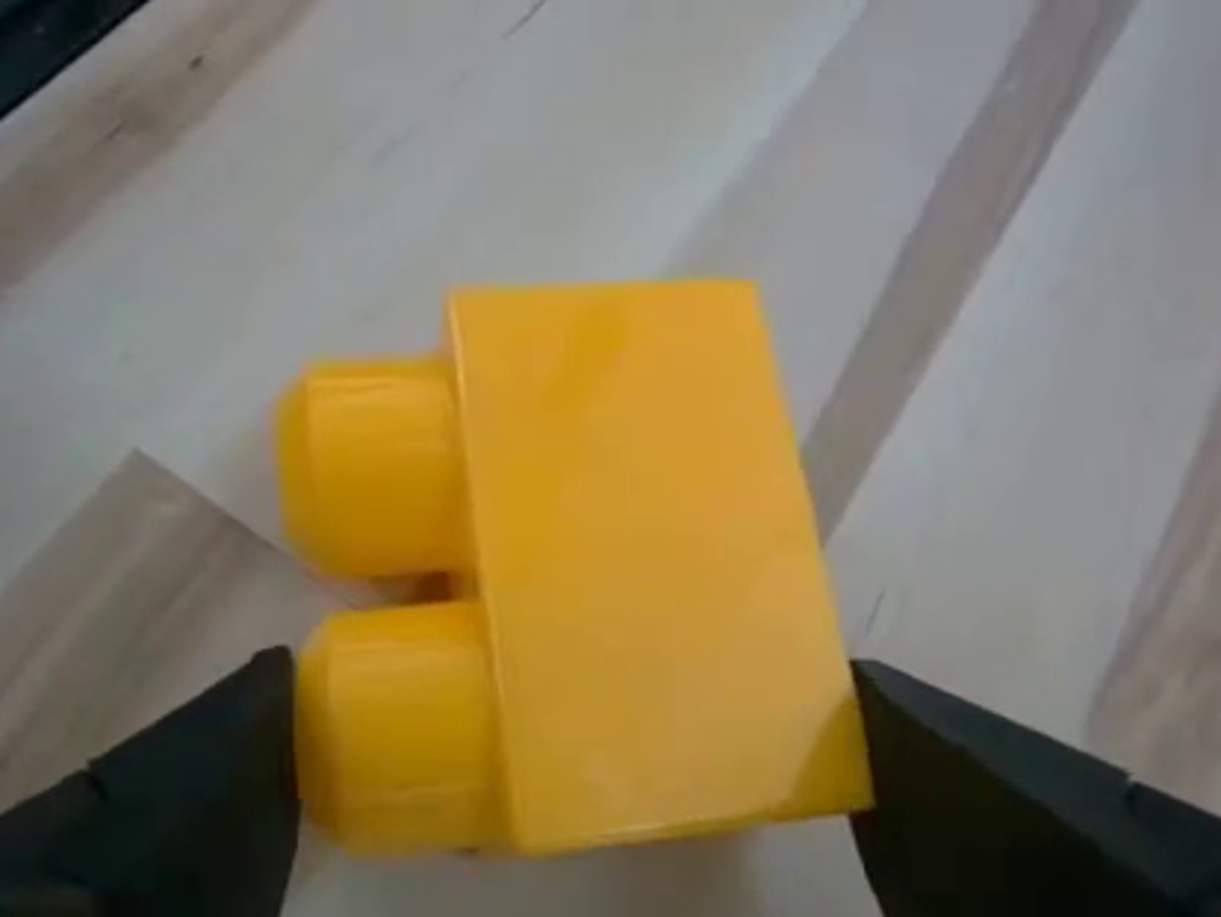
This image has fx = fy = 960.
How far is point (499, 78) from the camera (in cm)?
16.7
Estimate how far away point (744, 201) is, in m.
0.163
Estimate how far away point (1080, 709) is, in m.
0.137
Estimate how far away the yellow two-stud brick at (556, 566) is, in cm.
10.3
